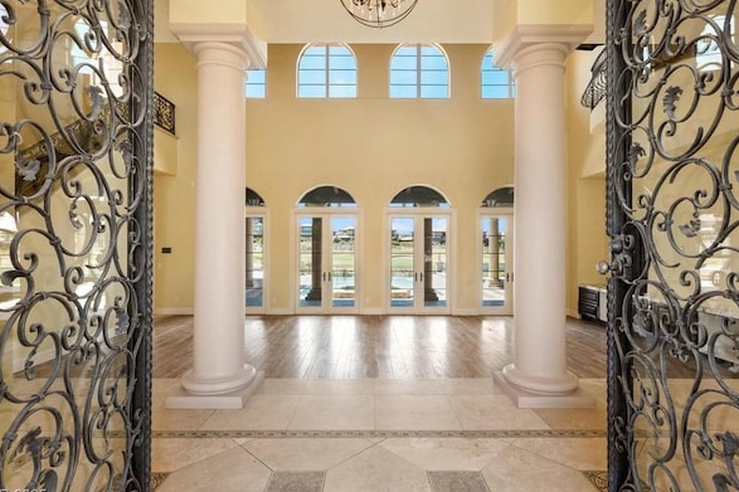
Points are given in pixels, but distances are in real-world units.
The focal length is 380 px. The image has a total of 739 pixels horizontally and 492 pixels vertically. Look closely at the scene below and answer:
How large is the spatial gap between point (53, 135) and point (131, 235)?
1.75 ft

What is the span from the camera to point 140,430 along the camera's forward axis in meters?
1.57

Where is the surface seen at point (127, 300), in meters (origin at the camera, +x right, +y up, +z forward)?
(-0.96, -0.21, 1.53)

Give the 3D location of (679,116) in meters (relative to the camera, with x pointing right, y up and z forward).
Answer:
(1.23, 0.52, 1.47)

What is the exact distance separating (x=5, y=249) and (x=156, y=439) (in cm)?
203

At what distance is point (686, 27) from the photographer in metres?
1.40

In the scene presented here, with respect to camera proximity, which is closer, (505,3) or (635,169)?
(635,169)

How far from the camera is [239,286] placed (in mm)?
3386

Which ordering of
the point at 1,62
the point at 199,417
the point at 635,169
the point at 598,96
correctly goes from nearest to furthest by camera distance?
the point at 1,62
the point at 635,169
the point at 199,417
the point at 598,96

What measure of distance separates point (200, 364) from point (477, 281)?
20.1ft

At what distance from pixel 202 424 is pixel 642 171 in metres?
3.17

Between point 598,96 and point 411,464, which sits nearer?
point 411,464

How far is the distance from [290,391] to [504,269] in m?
6.00

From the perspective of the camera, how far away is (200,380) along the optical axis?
3228 millimetres

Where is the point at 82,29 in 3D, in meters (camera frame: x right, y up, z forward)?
(-1.07, 0.81, 1.44)

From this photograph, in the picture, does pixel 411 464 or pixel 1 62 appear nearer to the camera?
pixel 1 62

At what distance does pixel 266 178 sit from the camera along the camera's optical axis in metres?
8.21

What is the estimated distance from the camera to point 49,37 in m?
1.12

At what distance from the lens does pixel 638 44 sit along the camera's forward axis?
4.69 ft

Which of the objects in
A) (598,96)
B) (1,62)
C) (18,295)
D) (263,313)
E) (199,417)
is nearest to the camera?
(1,62)

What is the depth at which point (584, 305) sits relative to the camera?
706 centimetres

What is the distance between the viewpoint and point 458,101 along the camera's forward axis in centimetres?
816

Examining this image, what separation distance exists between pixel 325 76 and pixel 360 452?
7819 millimetres
